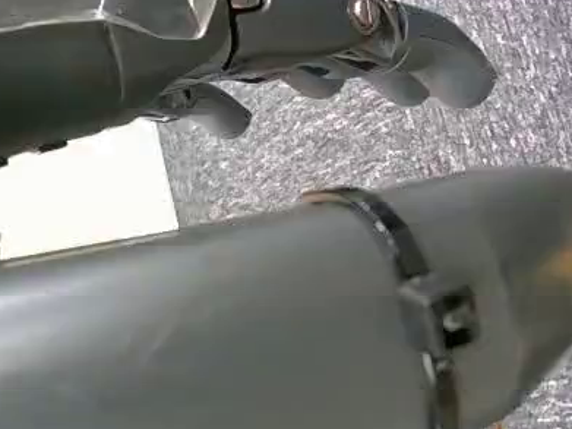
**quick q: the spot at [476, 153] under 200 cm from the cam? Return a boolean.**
true

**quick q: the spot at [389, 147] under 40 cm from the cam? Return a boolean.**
false

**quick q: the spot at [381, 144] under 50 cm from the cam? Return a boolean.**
false

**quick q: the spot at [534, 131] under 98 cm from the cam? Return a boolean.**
true

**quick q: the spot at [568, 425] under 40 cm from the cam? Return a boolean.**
false

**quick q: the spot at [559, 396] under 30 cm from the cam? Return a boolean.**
false

